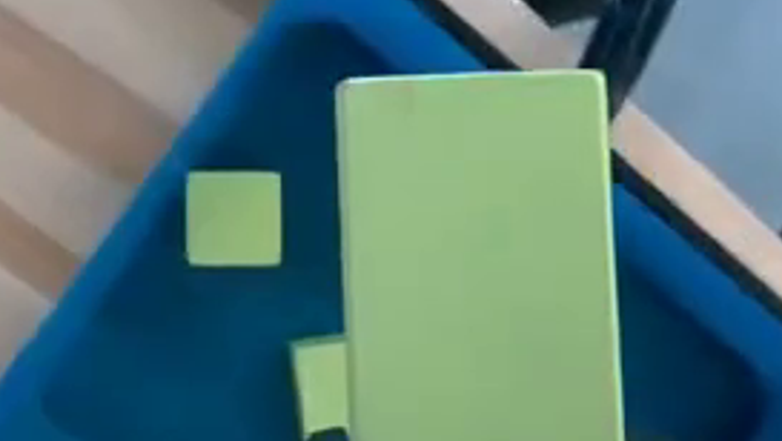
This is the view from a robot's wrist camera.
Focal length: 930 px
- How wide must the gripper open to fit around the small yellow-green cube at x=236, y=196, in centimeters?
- Probably around 2.9 cm.
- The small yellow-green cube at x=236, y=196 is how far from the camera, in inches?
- About 11.6 in.
